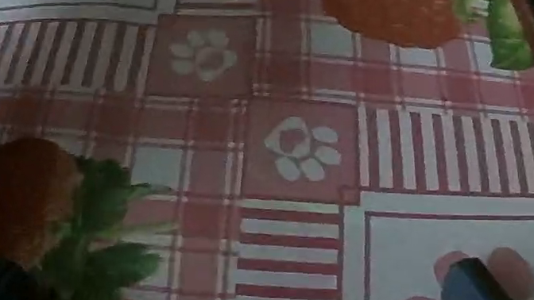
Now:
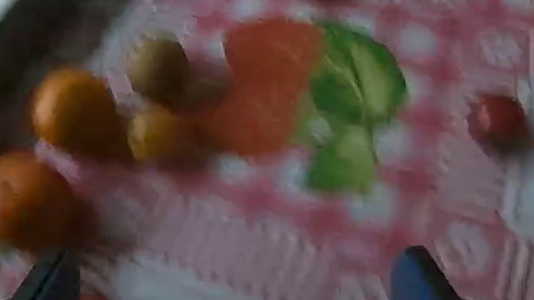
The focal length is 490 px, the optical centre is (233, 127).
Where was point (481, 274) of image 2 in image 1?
out of view
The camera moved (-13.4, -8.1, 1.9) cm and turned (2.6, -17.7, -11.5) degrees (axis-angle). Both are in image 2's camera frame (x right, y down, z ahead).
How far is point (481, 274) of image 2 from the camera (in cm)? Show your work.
Match in image 1: out of view, so can't triangulate
Depth by eye ≈ 15.0 cm
